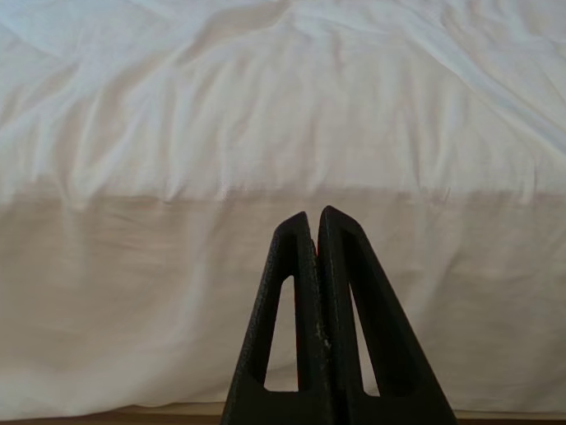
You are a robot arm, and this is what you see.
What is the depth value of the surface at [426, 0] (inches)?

20.8 inches

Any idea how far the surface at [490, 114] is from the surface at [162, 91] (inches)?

9.1 inches

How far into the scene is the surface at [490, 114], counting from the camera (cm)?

38.1 centimeters

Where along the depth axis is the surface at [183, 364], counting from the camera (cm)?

41.3 centimeters

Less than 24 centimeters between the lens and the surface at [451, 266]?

nope

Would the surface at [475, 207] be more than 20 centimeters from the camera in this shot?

yep

